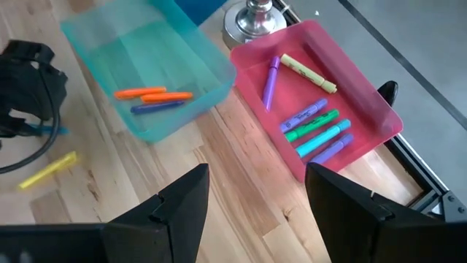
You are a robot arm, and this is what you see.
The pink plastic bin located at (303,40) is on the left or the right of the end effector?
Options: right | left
right
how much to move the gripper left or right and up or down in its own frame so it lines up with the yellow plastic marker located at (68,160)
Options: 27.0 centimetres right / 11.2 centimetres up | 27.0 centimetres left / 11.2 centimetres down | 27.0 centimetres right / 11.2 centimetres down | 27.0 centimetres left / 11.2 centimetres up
27.0 centimetres left / 11.2 centimetres down
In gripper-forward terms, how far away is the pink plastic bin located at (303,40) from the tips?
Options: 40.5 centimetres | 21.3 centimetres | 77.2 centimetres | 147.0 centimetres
40.5 centimetres
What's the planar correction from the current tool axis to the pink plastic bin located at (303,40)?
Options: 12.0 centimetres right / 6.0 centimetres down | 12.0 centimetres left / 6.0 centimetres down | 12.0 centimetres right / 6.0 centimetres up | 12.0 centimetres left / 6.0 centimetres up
12.0 centimetres right / 6.0 centimetres up
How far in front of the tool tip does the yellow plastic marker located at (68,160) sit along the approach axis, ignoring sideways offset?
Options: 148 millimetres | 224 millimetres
224 millimetres
